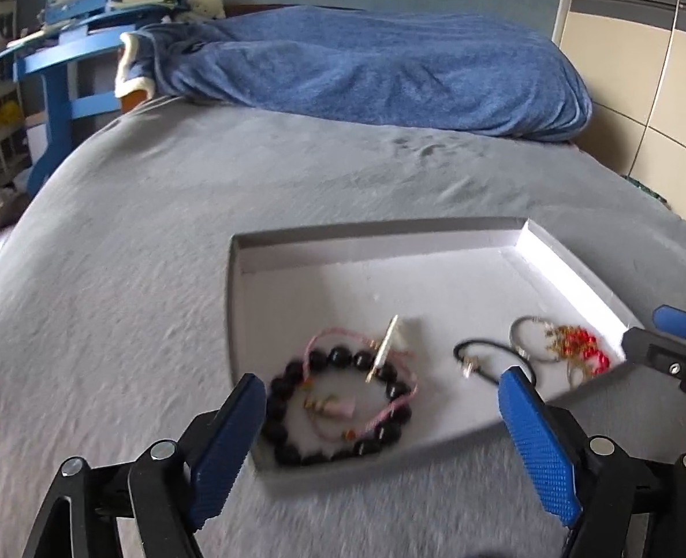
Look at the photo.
Query: What depth would a depth sensor at the camera report for the point at 235,211? Roughly is fine.
Result: 37 centimeters.
Query: Need the farther of the point at 412,238 and the point at 134,166 from the camera.
Result: The point at 134,166.
Query: Checking: how far is the point at 366,359 from my camera right now? Roughly is fine.
Result: 21 centimeters.
Query: How big is the depth gap between the point at 478,77 and the point at 278,523? Roughly is fine.
Result: 71 centimeters.
Query: Checking: how far is the point at 267,202 from my camera right now? Roughly is fine.
Result: 40 centimeters.
Query: I'd like to know the distance between the point at 412,238 and the point at 478,77. Roughly is fine.
Result: 82 centimeters.
